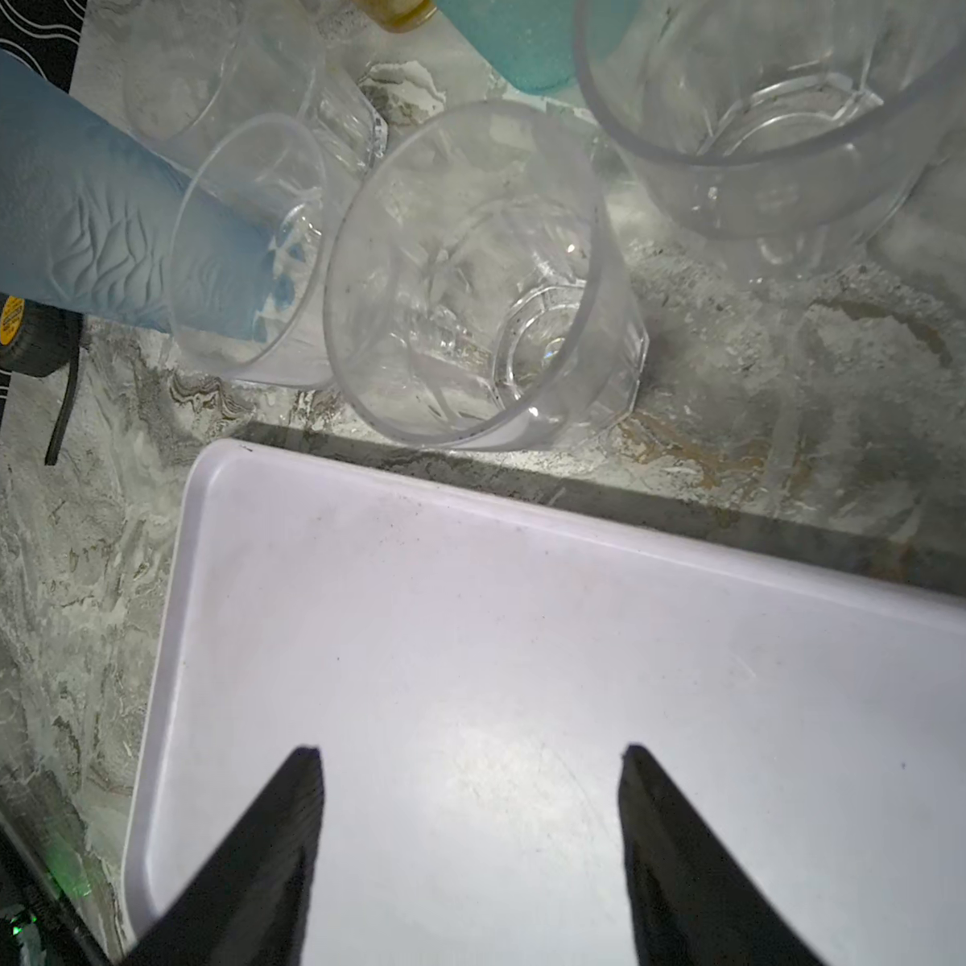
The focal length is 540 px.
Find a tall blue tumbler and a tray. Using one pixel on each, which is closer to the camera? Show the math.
Tall blue tumbler: pixel (36, 206), depth ≈ 20.1 cm
Tray: pixel (943, 779), depth ≈ 14.6 cm
Comparison: 14.6 < 20.1
Closer: tray
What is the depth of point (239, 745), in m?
0.28
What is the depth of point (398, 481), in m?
0.24
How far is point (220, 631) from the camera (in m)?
0.30
